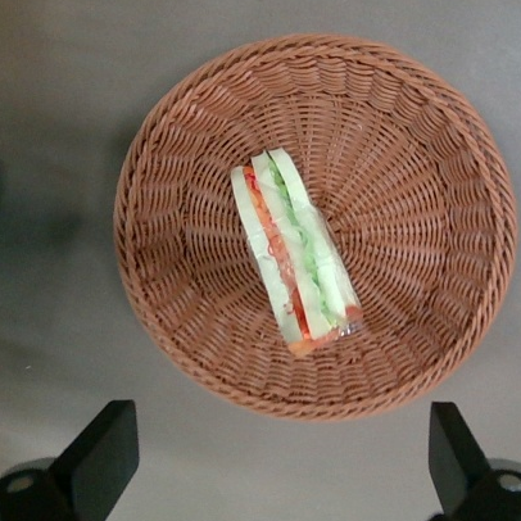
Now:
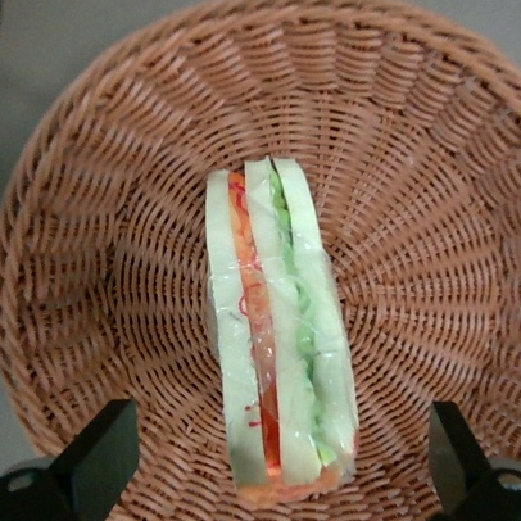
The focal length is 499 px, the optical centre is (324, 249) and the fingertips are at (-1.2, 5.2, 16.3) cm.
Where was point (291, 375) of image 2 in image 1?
[304, 282]
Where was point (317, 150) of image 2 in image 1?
[296, 136]
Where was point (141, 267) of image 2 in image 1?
[204, 240]
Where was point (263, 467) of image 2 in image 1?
[300, 334]
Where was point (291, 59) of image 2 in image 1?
[262, 84]
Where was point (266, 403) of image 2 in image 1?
[294, 300]
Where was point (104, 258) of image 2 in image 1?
[179, 240]
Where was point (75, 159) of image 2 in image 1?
[147, 185]
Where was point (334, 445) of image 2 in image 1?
[334, 314]
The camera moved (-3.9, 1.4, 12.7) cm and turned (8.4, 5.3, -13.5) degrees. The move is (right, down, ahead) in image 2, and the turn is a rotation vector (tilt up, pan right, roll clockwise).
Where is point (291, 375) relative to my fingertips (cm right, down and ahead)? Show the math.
In image 1: (304, 282)
Lens distortion: small
Corrected for the turn = (304, 282) rotated by (-8.4, -5.3, 13.5) degrees = (241, 345)
Parallax in x = 241 - 291 = -50 px
Pixels from centre = 241 - 324 = -83 px
Depth = (focal length * move right - pixels from centre * move ahead) / parallax = (499 * (-3.9) - (-83) * 12.7) / (-50) = (-1946.1 - (-1054.1)) / (-50) = -892 / (-50) = 17.8 cm
Right of the camera = (x - centre x) * depth / focal length = (291 - 324) * 17.8 / 499 = -1.2 cm
Down from the camera = (y - centre y) * depth / focal length = (375 - 249) * 17.8 / 499 = 4.5 cm
From the fingertips = (right, down, depth) - fingertips = (-1.2, 4.5, 17.8) - (-1.2, 5.2, 16.3) = (0.0, -0.7, 1.5) cm
Between the fingers? no
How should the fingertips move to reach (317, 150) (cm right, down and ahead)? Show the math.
In image 1: (296, 136)
Lens distortion: small
Corrected for the turn = (296, 136) rotated by (-8.4, -5.3, 13.5) degrees = (269, 201)
Parallax in y = 201 - 150 = 51 px
Pixels from centre = 201 - 249 = -48 px
Depth = (focal length * move down - pixels from centre * move ahead) / parallax = (499 * 1.4 - (-48) * 12.7) / 51 = (698.6 - (-609.6)) / 51 = 1308.2 / 51 = 25.7 cm
Right of the camera = (x - centre x) * depth / focal length = (317 - 324) * 25.7 / 499 = -0.4 cm
Down from the camera = (y - centre y) * depth / focal length = (150 - 249) * 25.7 / 499 = -5.1 cm
From the fingertips = (right, down, depth) - fingertips = (-0.4, -5.1, 25.7) - (-1.2, 5.2, 16.3) = (0.8, -10.3, 9.4) cm
Between the fingers? no
